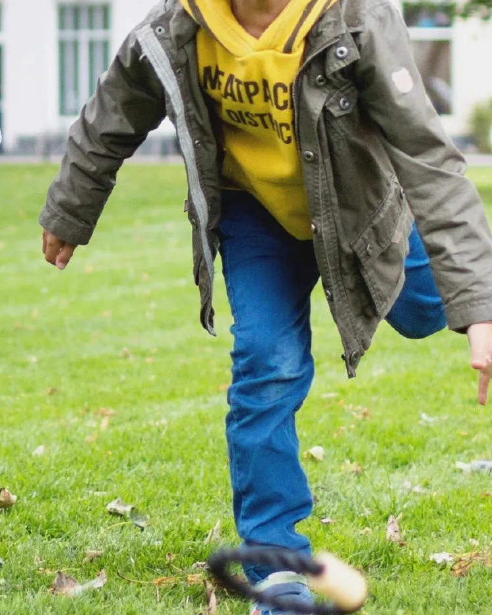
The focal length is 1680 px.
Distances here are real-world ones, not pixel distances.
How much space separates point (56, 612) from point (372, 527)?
125cm

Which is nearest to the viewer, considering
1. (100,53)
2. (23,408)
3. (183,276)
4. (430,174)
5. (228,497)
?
(430,174)

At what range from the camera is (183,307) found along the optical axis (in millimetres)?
10197

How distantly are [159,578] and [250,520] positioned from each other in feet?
1.04

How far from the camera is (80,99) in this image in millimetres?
35848

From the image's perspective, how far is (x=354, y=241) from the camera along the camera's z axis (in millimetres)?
3958

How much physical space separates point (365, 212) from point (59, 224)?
78 cm

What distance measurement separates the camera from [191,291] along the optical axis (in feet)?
36.0

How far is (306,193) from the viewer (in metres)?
3.93

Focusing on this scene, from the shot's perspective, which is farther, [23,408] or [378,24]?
[23,408]

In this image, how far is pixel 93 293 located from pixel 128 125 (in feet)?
22.6

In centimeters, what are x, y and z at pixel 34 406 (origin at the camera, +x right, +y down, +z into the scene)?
(-85, 40, 675)

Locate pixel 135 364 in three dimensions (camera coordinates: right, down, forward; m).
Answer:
(-0.53, 0.27, 7.96)

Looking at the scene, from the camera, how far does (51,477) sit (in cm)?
534

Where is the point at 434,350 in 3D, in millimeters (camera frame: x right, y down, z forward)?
(952, 215, 8555)

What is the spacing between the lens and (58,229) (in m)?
4.20

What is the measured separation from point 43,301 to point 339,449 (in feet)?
16.2

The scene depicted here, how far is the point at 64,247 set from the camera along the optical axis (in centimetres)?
423

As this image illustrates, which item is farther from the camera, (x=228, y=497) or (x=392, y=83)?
(x=228, y=497)

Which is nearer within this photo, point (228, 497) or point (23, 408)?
point (228, 497)

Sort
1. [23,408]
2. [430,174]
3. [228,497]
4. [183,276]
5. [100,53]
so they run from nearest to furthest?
[430,174], [228,497], [23,408], [183,276], [100,53]

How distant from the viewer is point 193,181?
3990 millimetres

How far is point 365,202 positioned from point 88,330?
5.43 m
